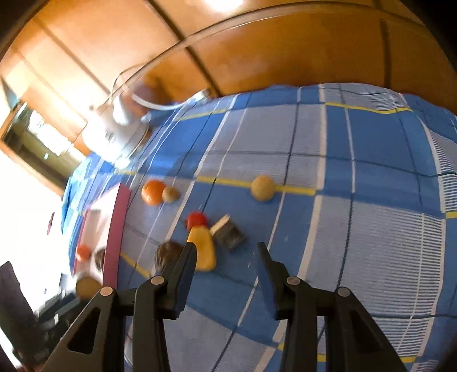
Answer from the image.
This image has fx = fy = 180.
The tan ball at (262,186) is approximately 2.7 centimetres in width.
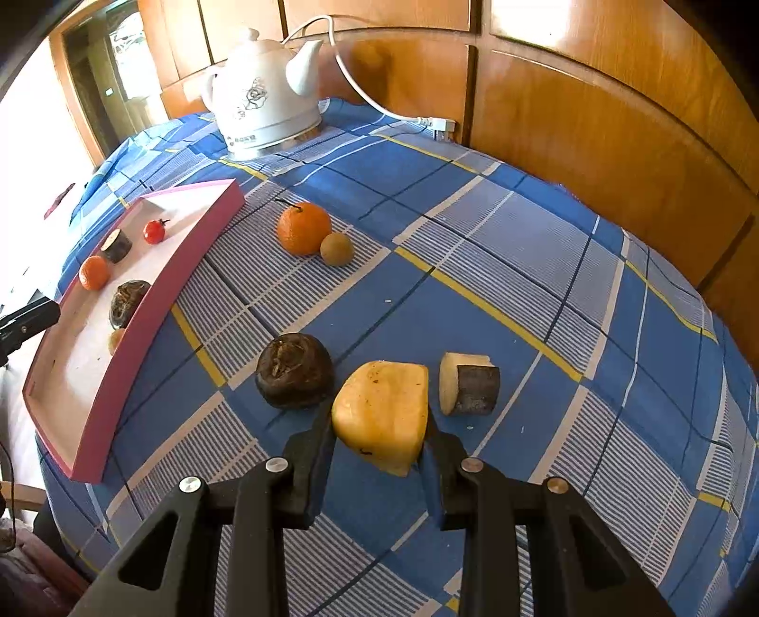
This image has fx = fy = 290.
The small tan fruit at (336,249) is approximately 2.4 centimetres in width.
